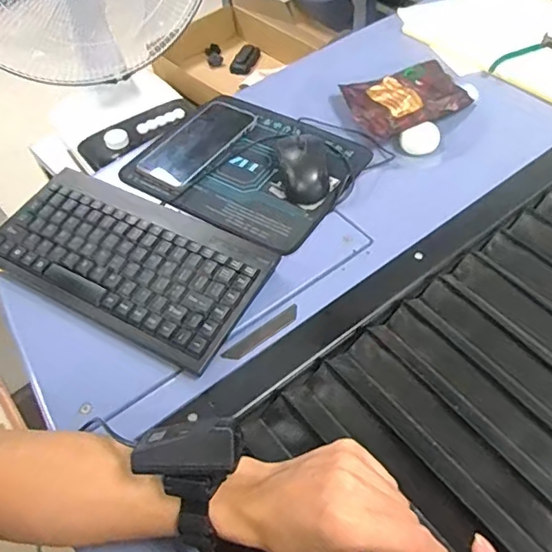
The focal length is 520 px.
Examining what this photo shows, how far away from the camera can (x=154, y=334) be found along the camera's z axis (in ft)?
1.563

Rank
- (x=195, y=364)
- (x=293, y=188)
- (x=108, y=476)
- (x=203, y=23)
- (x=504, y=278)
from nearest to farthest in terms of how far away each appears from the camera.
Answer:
(x=108, y=476)
(x=195, y=364)
(x=504, y=278)
(x=293, y=188)
(x=203, y=23)

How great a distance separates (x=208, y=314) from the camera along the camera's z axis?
485 millimetres

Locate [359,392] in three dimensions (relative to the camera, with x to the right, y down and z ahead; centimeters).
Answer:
(7.5, 10.4, 47.1)

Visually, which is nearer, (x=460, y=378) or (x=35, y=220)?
(x=460, y=378)

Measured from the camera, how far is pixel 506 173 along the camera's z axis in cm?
62.0

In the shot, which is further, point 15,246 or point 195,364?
point 15,246

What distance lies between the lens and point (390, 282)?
52.9 centimetres

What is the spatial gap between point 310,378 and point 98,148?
754 millimetres

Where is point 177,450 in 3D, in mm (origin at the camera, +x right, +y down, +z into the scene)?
(-63, 112, 338)

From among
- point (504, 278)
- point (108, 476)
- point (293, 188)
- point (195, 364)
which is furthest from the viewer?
point (293, 188)

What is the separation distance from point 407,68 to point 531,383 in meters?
0.479

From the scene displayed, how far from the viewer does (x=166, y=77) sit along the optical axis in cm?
119.0

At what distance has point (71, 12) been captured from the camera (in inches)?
33.29

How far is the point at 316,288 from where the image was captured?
0.524m

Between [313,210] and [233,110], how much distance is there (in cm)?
19.8

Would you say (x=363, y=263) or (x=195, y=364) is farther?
(x=363, y=263)

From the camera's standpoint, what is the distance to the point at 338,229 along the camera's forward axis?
571 millimetres

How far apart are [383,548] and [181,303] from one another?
0.279 meters

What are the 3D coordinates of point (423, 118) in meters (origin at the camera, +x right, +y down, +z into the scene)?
(0.197, -0.210, 0.691)

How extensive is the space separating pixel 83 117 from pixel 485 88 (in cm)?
79.1

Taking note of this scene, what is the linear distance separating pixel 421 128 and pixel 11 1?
64.8 cm

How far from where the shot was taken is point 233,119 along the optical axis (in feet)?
2.223
